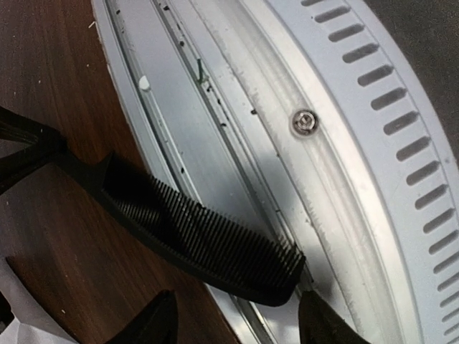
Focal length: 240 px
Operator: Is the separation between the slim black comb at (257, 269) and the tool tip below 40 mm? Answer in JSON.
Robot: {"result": true}
